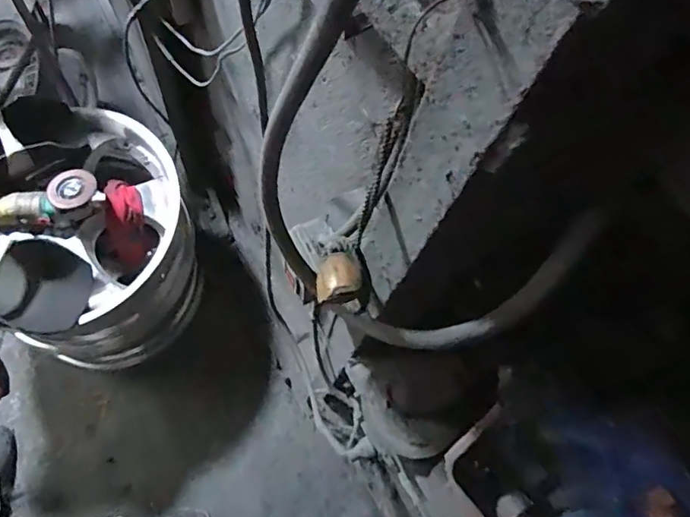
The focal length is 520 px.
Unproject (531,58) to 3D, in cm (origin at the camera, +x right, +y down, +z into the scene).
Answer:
(6.8, -7.6, 20.1)

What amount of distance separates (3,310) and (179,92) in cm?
53.5

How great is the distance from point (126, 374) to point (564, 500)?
3.190ft

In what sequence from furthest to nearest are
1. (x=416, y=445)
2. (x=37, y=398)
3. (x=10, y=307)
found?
(x=37, y=398) > (x=10, y=307) > (x=416, y=445)

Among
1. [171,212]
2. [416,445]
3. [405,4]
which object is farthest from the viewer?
[171,212]

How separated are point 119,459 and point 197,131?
0.76m

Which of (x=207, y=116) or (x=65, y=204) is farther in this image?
(x=207, y=116)

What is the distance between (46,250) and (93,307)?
0.28 meters

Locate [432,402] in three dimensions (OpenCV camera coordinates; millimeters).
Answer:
(92, 161, 648)

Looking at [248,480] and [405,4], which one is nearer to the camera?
[405,4]

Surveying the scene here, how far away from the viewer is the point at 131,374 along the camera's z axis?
1.21 meters

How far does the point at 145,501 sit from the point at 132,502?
2.8 cm

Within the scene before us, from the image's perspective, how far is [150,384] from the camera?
1217 mm

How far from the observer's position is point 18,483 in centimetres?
108.7

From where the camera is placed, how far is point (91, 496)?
1.12m

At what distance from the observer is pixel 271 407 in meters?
1.24

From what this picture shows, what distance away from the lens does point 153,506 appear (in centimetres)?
113.1

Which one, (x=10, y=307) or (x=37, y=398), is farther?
(x=37, y=398)

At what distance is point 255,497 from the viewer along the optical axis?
3.820 feet

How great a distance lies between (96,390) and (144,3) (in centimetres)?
88.0

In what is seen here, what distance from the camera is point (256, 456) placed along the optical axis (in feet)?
3.92

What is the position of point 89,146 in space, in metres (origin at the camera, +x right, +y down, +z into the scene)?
(-0.524, -0.226, 0.971)

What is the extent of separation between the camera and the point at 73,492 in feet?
3.65
